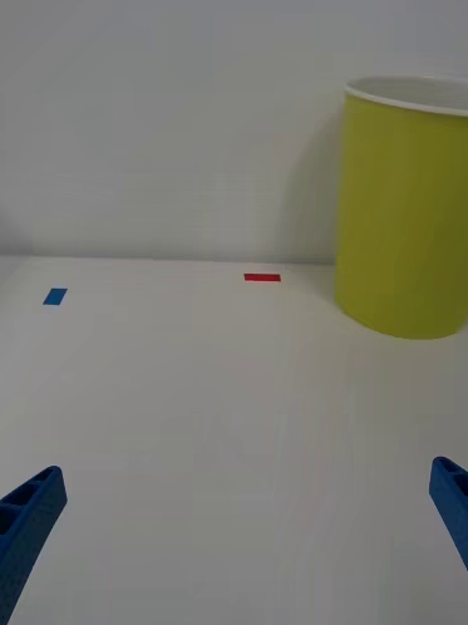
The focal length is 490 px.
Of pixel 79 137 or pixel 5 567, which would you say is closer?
pixel 5 567

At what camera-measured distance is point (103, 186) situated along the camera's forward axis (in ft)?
1.996

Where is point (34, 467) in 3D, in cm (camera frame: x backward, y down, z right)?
(-34.7, 11.0, -14.1)

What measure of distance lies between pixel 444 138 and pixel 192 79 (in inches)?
11.37

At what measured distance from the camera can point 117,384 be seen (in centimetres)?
43.0

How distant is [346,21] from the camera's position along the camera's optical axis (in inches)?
20.53

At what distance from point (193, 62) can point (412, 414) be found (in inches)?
16.66

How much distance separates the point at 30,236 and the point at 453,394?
1.747 feet

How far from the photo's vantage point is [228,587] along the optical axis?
27.7 centimetres

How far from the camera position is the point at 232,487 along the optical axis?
1.112 feet

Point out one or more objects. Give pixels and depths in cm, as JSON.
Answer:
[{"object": "green bin", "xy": [436, 221], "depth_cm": 42.7}]

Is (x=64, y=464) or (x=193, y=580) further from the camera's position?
(x=64, y=464)

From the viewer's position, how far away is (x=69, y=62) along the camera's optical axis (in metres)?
0.539

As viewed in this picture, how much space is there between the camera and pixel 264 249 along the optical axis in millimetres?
653

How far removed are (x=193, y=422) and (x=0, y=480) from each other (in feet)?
0.468

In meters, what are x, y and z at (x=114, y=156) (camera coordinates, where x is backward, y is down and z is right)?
(-0.588, -0.182, -0.138)

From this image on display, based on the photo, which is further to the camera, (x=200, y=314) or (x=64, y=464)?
(x=200, y=314)

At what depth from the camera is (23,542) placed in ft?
0.399
